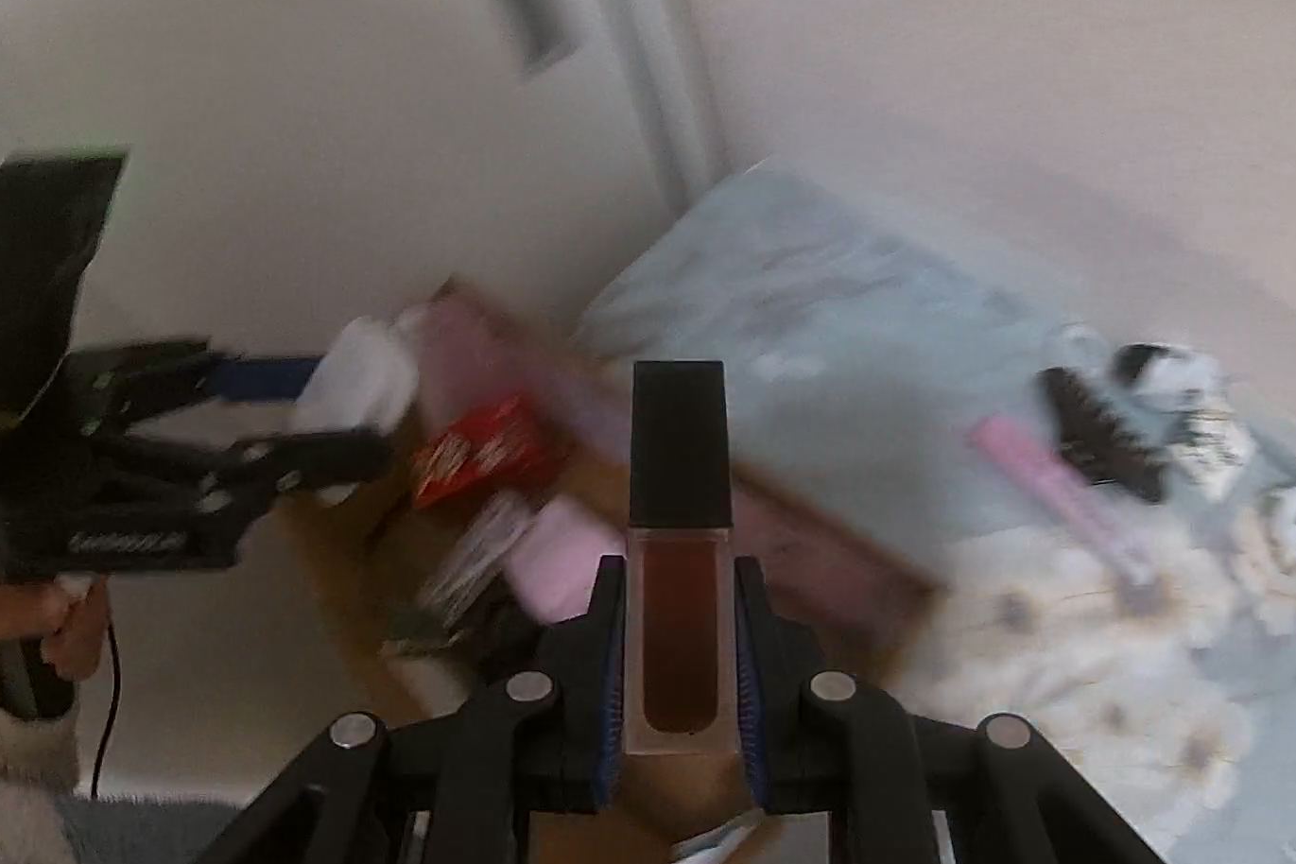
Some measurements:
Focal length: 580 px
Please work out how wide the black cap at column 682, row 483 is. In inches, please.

0.8 inches.

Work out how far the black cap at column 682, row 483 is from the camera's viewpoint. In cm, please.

11.6 centimeters.

